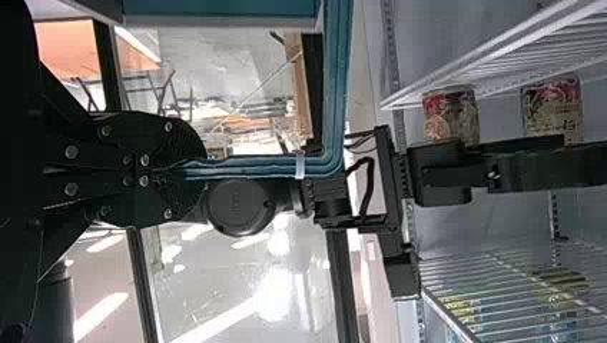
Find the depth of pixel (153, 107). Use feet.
5.0 feet, roughly.
